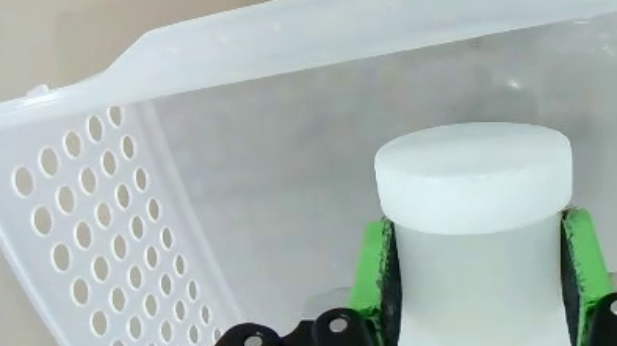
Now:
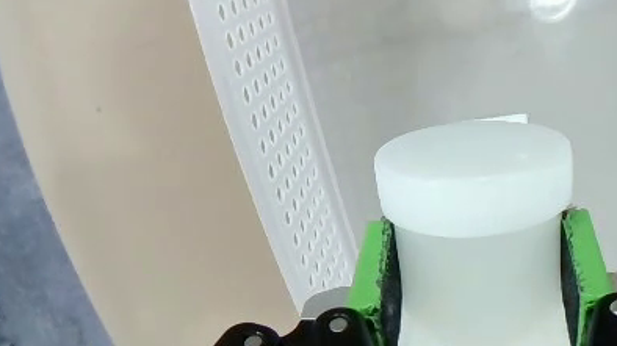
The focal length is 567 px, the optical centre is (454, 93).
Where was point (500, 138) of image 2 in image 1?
moved
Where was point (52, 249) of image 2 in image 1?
hidden
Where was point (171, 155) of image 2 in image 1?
hidden
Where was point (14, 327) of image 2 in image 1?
hidden
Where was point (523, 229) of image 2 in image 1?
moved
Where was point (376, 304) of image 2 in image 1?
on the gripper
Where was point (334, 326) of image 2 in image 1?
on the gripper
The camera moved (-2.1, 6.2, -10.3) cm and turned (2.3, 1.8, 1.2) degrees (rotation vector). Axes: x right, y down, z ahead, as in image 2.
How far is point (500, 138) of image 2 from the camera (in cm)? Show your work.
Same point in image 1: it moved, so can't triangulate
Depth by eye: about 14.7 cm
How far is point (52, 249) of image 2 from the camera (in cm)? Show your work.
Same point in image 1: hidden, so can't triangulate
Depth by eye: about 124.7 cm
